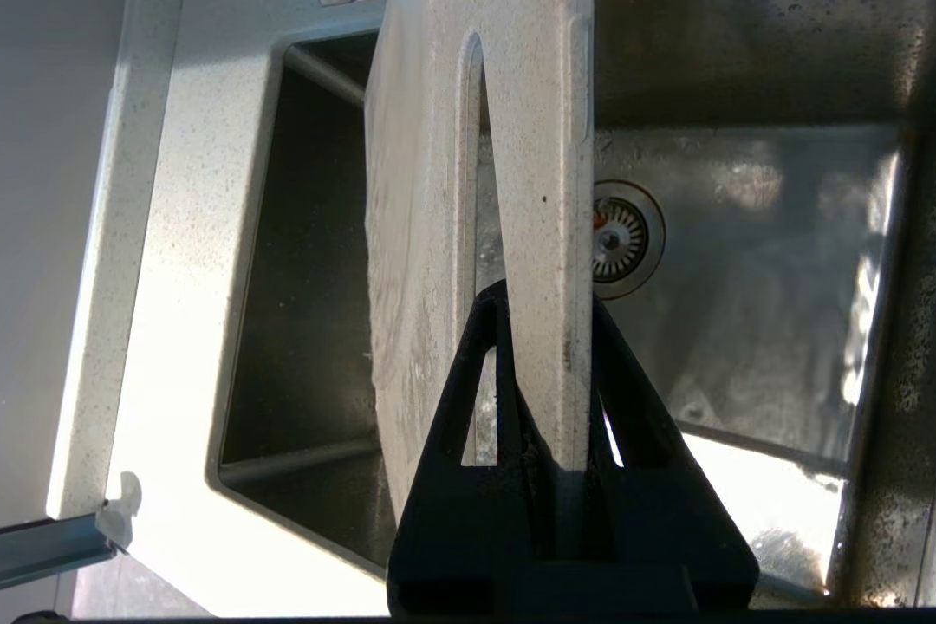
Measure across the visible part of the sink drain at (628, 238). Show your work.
Physical size: about 10.6 cm
Opposite edges: (628, 292), (629, 182)
Size in pixels = sqrt((629 - 628)^2 + (292 - 182)^2) = 110 px
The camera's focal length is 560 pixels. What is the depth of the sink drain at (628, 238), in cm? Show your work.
Distance = focal length * physical size / size in pixels = 560 * 10.6 / 110 = 54.0 cm
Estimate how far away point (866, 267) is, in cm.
43.1
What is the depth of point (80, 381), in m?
0.56
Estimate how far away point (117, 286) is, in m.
0.57
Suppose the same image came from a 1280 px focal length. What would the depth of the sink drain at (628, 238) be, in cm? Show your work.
Distance = focal length * physical size / size in pixels = 1280 * 10.6 / 110 = 123.3 cm
